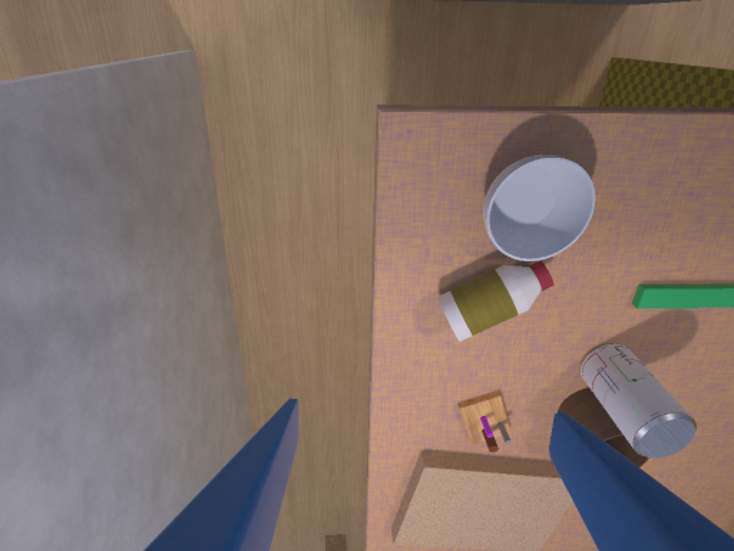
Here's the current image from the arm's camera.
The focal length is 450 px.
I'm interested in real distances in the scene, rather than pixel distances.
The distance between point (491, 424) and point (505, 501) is 14.7cm.
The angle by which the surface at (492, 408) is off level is 1°.
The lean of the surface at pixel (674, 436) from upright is 90°.
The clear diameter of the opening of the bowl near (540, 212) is 9.6cm.
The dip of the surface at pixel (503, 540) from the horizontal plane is 0°.
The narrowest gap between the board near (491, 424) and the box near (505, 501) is 3.1cm.
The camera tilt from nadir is 29°.
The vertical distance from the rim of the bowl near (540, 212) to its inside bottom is 3.9cm.
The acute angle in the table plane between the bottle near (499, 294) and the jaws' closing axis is 30°.
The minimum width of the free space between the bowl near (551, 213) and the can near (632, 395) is 18.3cm.
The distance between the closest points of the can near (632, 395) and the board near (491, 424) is 10.5cm.
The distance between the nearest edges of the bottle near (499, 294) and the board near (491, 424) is 12.9cm.
